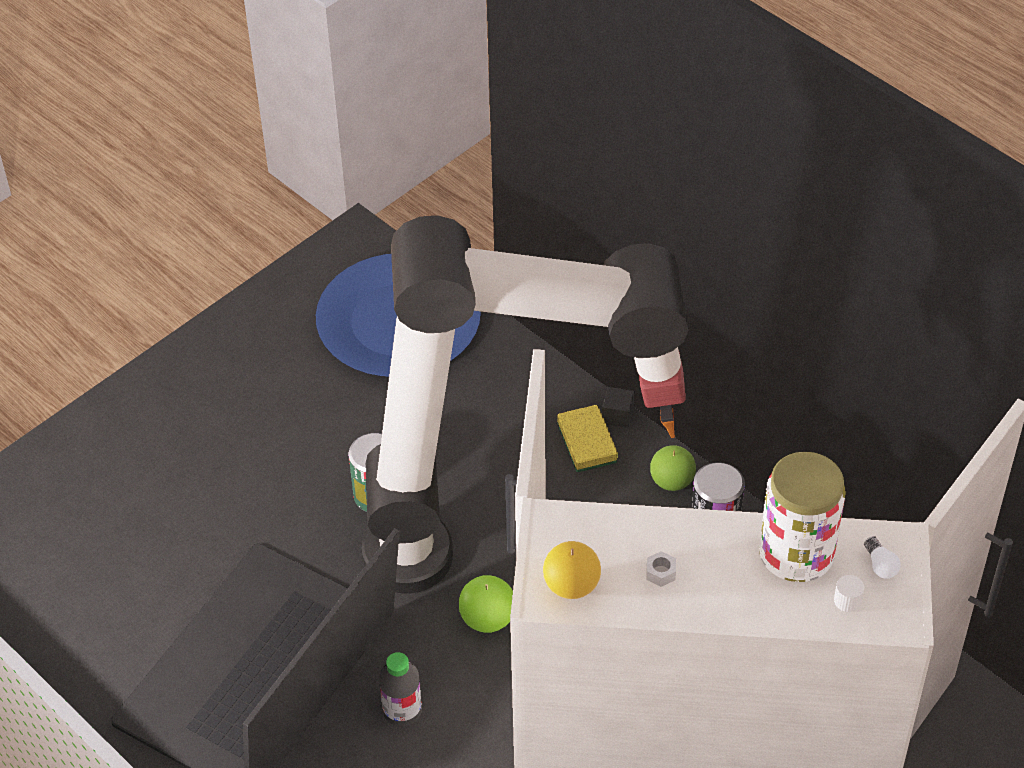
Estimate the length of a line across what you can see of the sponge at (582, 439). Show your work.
True size ≈ 6.9 cm
Endpoints: (566, 446), (607, 430)
Size in the image = √((607 - 566)² + (446 - 430)²) = 44 px
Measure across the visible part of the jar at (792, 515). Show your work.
True size ≈ 8.1 cm
Endpoints: (764, 512), (840, 521)
Size in the image = √((840 - 764)² + (521 - 512)²) = 77 px
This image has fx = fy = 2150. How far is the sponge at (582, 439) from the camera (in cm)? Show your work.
Distance from the camera = focal length · true size / size in the image = 2150 · 6.9 / 44 = 337.2 cm
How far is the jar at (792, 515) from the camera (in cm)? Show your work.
Distance from the camera = focal length · true size / size in the image = 2150 · 8.1 / 77 = 226.2 cm
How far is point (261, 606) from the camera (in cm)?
311.6
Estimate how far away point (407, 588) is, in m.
3.126
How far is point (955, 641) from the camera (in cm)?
290.6
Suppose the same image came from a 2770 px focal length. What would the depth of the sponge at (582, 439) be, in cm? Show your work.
Distance from the camera = focal length · true size / size in the image = 2770 · 6.9 / 44 = 434.4 cm
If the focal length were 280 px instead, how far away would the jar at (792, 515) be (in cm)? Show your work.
Distance from the camera = focal length · true size / size in the image = 280 · 8.1 / 77 = 29.5 cm
